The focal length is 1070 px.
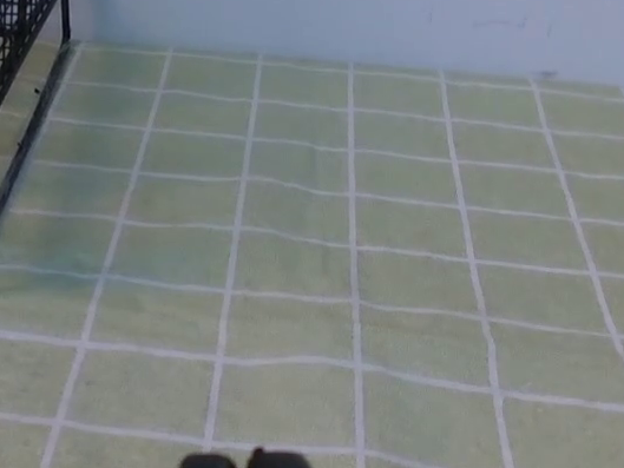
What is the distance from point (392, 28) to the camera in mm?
665

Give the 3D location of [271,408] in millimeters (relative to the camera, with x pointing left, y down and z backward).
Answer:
(15, 64, -391)

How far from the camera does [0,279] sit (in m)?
0.438

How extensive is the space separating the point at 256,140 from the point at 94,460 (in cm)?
25.7

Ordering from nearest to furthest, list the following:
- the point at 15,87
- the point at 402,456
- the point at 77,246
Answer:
the point at 402,456, the point at 77,246, the point at 15,87

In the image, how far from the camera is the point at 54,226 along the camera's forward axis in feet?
1.568

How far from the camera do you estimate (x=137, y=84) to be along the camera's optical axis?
618mm

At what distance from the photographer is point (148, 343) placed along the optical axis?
0.414 m

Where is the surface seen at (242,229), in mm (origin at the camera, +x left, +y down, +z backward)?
(32, -2, -497)

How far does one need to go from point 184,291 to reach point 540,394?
149 millimetres

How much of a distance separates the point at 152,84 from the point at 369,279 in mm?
216

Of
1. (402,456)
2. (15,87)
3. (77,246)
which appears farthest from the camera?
(15,87)

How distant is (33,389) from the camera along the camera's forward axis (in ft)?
1.253

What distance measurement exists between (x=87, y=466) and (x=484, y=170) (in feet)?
0.985

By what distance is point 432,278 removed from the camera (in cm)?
48.1

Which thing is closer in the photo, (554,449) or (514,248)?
(554,449)

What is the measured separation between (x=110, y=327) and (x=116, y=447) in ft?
0.229

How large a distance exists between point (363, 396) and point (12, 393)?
0.130 meters

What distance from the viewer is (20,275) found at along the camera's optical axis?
1.453ft

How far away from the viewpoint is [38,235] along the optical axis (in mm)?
470

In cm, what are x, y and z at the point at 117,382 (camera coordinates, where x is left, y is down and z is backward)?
(7.2, 5.5, -39.2)

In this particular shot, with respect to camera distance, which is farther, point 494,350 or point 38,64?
point 38,64
